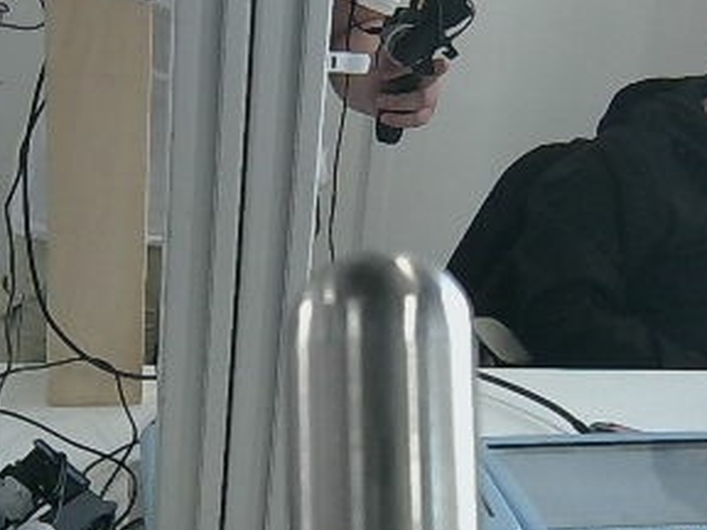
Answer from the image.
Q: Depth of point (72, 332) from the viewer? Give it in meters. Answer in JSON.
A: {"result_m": 1.093}
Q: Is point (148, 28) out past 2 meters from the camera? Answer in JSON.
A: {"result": false}
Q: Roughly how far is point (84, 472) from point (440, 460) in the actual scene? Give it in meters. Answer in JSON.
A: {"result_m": 0.910}
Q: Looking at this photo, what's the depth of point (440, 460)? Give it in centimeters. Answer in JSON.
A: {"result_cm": 9.9}
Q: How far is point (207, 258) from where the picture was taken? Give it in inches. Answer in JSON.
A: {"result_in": 18.7}
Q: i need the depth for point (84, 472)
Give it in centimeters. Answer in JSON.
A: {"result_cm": 96.3}
